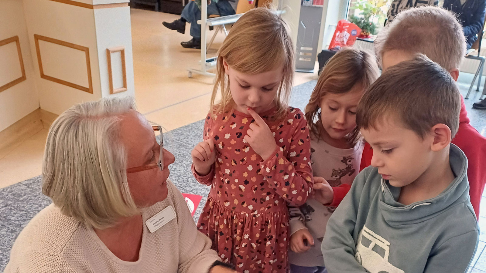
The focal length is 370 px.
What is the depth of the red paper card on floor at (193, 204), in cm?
226.8
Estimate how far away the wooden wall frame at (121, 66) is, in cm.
291.0
